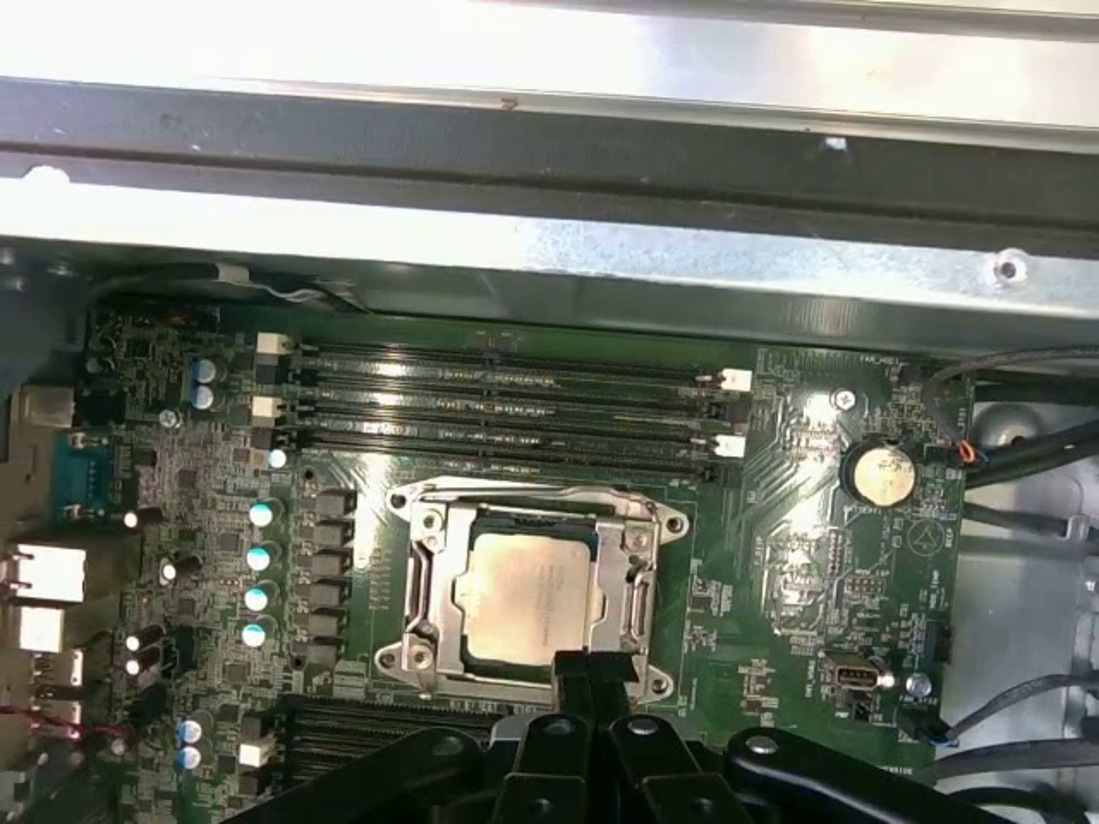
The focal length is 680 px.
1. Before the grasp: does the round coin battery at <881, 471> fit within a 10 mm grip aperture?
no
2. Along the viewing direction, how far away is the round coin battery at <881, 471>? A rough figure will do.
225 mm
